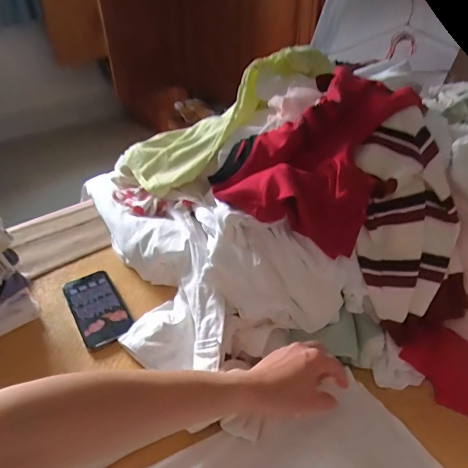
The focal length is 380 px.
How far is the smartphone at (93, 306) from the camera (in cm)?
58.8
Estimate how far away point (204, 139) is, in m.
0.650
